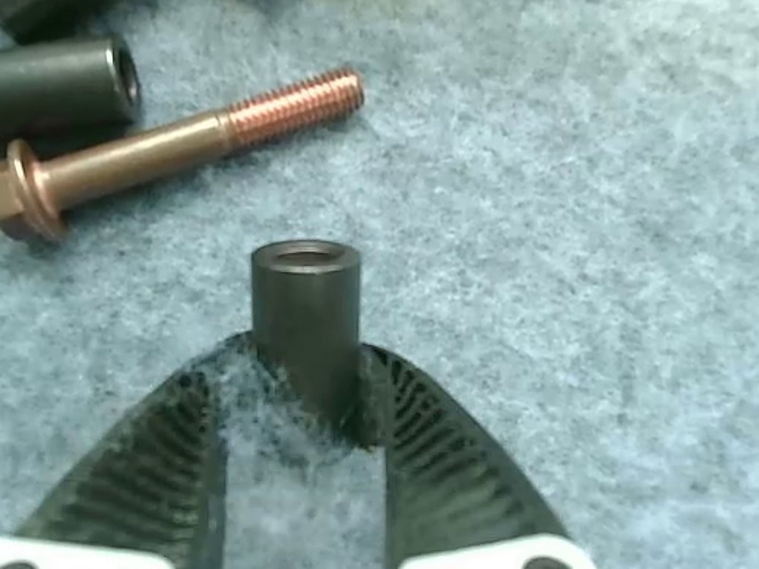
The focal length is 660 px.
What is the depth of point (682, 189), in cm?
14.4
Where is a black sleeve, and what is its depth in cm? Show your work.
Pixel: (306, 303)
Edge pixels: (253, 335), (359, 335)
Span in the image = 359 - 253 = 106 px
Physical span ~ 1.7 cm
Distance = focal length * physical span / span in the image = 660 * 1.7 / 106 = 10.6 cm
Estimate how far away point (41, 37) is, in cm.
13.2
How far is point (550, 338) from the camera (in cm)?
14.1
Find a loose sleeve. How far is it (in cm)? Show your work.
Pixel: (37, 91)
Edge pixels: (28, 45), (40, 135)
Span in the image = sqrt((40 - 28)**2 + (135 - 45)**2) = 91 px
Physical span ~ 1.7 cm
Distance = focal length * physical span / span in the image = 660 * 1.7 / 91 = 12.3 cm
